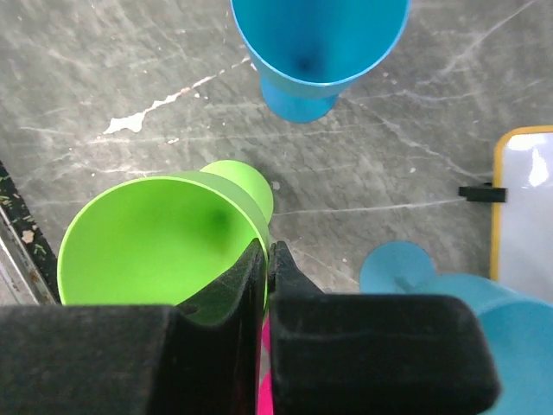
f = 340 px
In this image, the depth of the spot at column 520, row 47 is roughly 12 inches.
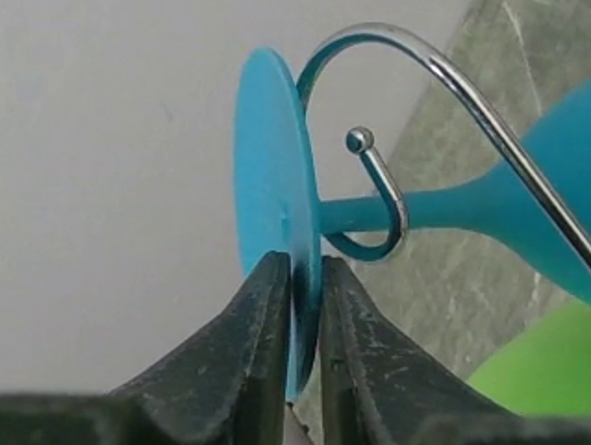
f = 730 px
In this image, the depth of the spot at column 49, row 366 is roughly 21 inches.
